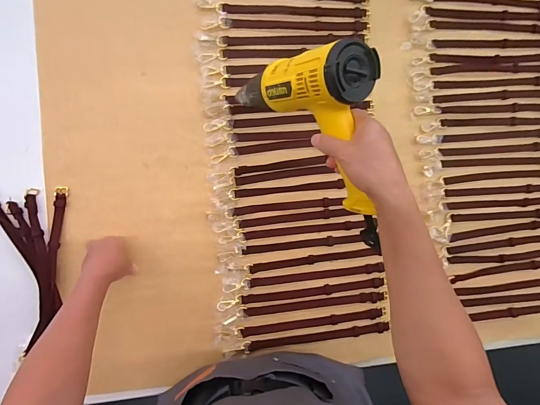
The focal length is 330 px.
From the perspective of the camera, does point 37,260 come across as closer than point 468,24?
Yes

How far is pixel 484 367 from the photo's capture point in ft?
1.120

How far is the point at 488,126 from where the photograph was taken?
705mm

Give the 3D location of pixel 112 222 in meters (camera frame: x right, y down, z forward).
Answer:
(-0.284, 0.036, 0.587)

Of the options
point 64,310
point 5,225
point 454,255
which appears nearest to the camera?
point 64,310

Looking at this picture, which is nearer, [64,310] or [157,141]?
[64,310]

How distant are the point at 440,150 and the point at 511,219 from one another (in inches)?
8.16

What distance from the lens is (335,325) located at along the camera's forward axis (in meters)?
0.652

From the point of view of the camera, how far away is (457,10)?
0.691 m

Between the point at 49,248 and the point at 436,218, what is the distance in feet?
2.367

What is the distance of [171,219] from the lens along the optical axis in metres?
0.614

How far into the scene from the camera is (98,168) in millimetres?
576

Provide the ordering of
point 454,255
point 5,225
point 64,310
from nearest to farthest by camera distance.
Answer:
point 64,310
point 5,225
point 454,255

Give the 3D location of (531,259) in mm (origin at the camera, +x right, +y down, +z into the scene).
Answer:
(537, 115, 716)

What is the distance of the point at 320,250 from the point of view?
2.127ft

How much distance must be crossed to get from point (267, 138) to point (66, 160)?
0.358m

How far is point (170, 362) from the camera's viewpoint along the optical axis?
609 millimetres

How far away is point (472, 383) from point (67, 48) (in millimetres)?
725

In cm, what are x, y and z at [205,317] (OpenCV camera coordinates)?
(-12.2, 21.5, 62.5)

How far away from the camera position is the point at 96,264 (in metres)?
0.471

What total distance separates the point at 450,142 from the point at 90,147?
690mm

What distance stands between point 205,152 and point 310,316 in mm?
371

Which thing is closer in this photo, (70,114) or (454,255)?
(70,114)
